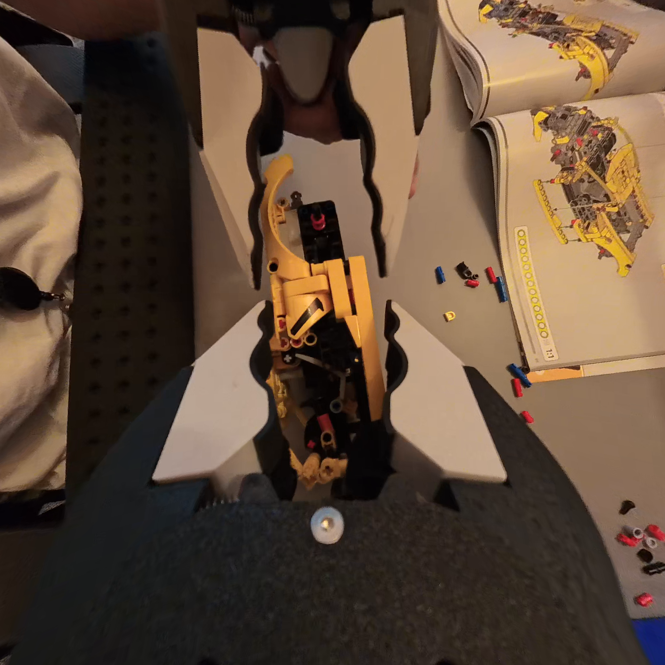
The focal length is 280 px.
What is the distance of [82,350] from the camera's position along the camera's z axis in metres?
0.235

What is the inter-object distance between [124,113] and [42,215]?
5.25 inches

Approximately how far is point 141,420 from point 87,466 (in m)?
0.222

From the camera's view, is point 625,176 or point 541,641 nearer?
point 541,641

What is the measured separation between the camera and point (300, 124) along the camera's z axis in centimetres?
15.0

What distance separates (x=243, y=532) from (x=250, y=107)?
145mm

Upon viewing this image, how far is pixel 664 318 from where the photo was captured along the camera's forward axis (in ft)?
0.829

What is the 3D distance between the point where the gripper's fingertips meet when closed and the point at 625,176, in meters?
0.324

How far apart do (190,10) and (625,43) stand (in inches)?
15.31

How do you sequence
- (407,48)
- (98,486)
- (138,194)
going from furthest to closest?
(138,194), (407,48), (98,486)

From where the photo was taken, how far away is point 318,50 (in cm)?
12.5

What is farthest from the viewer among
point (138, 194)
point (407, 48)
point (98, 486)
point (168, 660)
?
point (138, 194)

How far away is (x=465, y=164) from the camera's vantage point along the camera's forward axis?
0.283m

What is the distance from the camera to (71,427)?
22.6 cm

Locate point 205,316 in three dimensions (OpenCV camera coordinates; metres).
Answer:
(-0.118, -0.015, 0.260)

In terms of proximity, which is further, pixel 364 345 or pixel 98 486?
pixel 364 345

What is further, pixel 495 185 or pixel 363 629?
pixel 495 185

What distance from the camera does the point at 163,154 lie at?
0.873 ft

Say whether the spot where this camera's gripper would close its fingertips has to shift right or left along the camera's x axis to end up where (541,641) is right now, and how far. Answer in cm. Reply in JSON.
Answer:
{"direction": "right", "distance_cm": 2.9}

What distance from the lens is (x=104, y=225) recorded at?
25.4 cm

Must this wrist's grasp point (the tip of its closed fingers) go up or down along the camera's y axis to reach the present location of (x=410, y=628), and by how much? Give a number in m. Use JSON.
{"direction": "down", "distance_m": 0.056}

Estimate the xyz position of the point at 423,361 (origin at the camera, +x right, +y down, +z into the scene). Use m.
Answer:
(0.030, 0.010, 0.094)

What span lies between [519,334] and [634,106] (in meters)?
0.238

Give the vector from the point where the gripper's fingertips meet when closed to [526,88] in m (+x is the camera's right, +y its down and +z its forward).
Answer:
(0.183, -0.214, 0.110)

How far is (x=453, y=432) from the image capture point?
70mm

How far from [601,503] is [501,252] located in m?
0.228

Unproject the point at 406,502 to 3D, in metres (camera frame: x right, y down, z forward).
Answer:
(0.014, 0.032, 0.053)
